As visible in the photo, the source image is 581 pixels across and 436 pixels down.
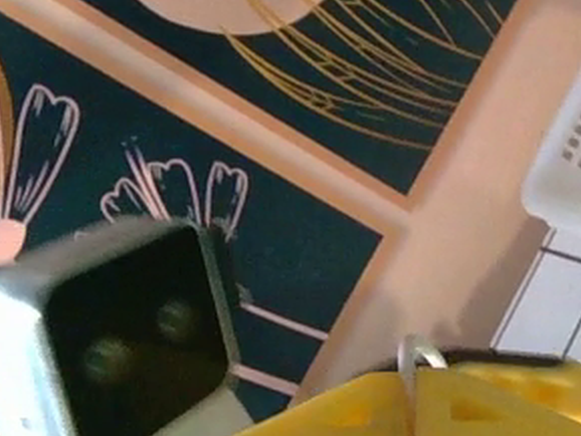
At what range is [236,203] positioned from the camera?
2.402ft

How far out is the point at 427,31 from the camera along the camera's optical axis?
0.743 m

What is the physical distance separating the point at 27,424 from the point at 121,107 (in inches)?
21.80

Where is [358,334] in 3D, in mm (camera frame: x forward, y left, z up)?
(766, -66, -109)

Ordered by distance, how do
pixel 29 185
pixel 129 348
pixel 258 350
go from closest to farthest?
pixel 129 348 < pixel 29 185 < pixel 258 350

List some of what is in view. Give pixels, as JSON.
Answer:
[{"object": "whitish cable", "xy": [419, 352]}]

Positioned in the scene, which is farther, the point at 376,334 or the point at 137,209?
the point at 376,334

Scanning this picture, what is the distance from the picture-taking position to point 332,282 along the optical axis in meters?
0.756

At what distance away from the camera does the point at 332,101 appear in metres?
0.736

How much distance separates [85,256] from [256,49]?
1.874 ft

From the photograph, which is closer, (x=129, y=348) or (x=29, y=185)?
(x=129, y=348)

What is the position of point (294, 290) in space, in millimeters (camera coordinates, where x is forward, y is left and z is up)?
(751, -5, -65)

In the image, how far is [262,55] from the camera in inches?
28.33

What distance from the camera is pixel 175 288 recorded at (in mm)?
180

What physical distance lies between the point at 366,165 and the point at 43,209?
28.6 cm

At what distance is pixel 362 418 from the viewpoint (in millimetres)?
82

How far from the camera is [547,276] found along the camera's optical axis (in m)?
0.670

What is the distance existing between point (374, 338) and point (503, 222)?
0.170 m
